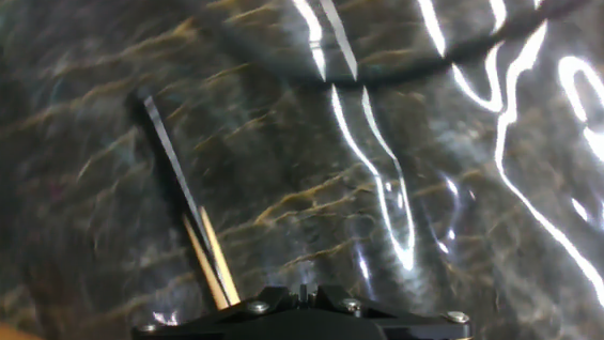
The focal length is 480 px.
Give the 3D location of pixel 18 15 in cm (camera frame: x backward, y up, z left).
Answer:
(-33.2, 10.5, 19.3)

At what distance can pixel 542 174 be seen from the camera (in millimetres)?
360

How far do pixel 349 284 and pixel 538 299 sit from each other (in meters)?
0.146

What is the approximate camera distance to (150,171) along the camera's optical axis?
0.343m

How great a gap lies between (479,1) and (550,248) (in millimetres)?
192

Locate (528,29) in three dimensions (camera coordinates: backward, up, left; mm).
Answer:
(-352, 104, -167)

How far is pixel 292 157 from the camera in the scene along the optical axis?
34.9 centimetres

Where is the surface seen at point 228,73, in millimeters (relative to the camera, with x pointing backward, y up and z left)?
(-342, 69, 52)

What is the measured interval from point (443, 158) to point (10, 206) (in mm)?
308

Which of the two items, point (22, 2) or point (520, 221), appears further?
point (520, 221)

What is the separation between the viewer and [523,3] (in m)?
0.351

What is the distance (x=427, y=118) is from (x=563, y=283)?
0.543 feet

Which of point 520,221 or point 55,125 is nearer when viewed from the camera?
point 55,125

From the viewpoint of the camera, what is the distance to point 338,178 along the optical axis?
351mm

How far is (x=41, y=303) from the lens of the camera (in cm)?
34.6

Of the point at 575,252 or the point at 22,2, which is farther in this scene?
the point at 575,252

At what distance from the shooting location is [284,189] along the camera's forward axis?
0.351 meters

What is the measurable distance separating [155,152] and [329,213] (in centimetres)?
13.1

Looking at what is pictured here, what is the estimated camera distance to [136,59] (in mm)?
339

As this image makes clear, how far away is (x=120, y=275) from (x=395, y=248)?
0.198 metres

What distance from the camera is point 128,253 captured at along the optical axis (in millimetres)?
346
